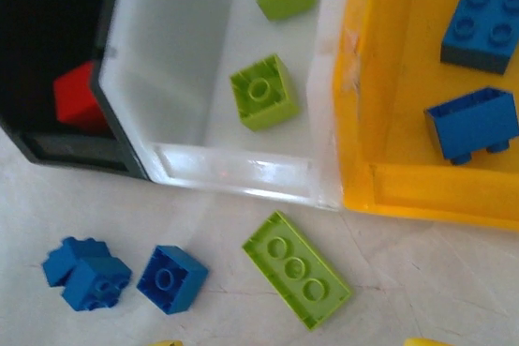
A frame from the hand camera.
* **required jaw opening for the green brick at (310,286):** 3cm
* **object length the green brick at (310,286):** 6cm
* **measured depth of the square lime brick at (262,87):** 22cm
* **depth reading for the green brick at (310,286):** 20cm
